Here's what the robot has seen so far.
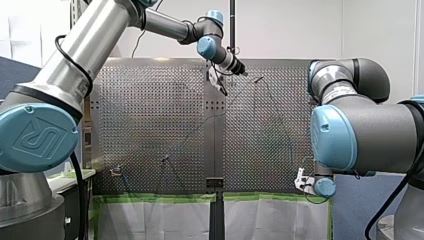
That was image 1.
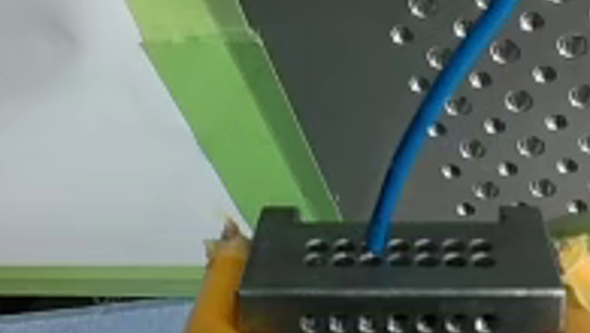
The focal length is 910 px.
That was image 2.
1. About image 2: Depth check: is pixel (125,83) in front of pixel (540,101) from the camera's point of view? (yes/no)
No.
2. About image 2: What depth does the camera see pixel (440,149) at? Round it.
12 inches.
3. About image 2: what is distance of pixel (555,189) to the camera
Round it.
12 inches.
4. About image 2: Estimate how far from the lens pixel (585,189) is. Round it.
12 inches.
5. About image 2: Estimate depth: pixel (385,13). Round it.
11 inches.
